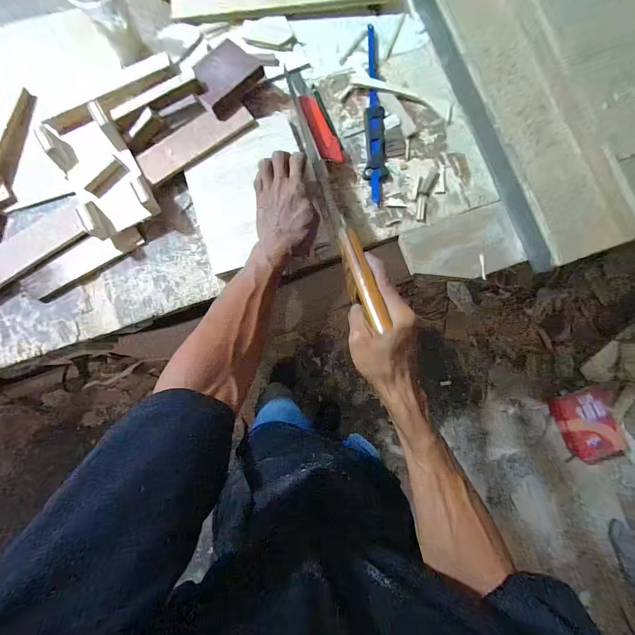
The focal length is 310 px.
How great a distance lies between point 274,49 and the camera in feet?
1.64

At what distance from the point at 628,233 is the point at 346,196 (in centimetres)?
40.4

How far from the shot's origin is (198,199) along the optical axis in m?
0.46

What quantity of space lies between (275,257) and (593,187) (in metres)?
0.50

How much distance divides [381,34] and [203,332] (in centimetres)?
57.5

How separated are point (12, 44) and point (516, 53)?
802mm

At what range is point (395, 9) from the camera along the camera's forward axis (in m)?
0.52

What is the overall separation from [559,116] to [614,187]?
0.14 m

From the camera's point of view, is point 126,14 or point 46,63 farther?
point 46,63

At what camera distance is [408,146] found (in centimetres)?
49.1

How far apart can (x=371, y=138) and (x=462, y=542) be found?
53.1 centimetres

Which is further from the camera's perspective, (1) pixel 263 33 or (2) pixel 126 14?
(1) pixel 263 33

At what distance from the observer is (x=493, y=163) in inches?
19.13

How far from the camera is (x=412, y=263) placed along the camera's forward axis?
47.4cm

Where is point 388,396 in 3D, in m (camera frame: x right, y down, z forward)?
(0.073, 0.080, 0.316)

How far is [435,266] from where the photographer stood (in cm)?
46.9

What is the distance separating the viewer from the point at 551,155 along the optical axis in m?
0.48

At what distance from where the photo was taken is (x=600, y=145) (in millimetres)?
466

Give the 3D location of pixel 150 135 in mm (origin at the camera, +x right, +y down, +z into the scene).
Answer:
(-243, -265, 452)

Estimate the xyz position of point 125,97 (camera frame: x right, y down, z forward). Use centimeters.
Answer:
(-26.8, -30.8, 43.3)

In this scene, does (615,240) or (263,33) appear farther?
(263,33)
